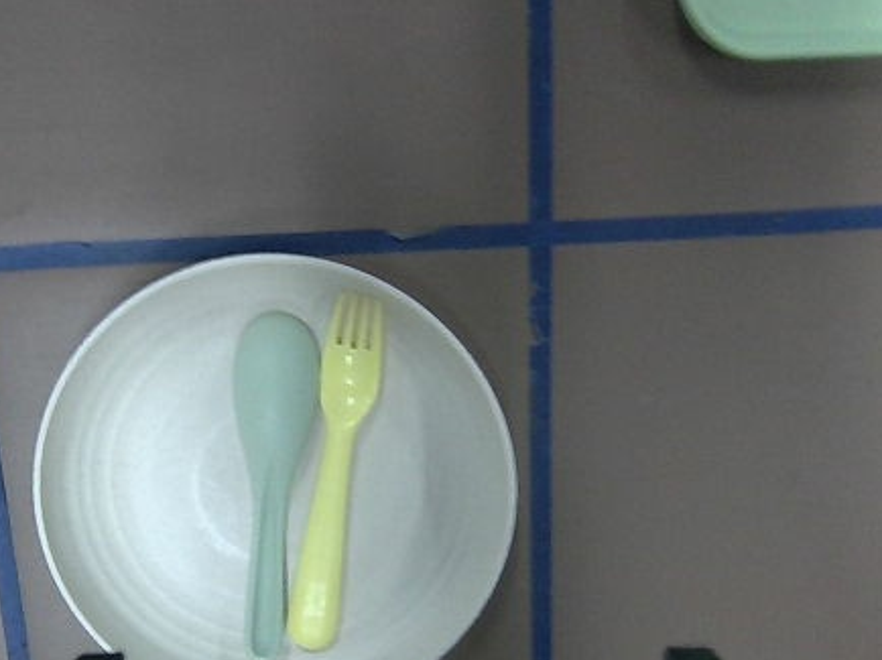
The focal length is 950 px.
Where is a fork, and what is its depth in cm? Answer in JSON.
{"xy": [356, 336], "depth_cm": 39.8}
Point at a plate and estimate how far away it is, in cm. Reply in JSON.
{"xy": [139, 468], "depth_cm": 41.7}
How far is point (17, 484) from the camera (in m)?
0.42
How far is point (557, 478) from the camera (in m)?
0.43
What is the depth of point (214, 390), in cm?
41.0
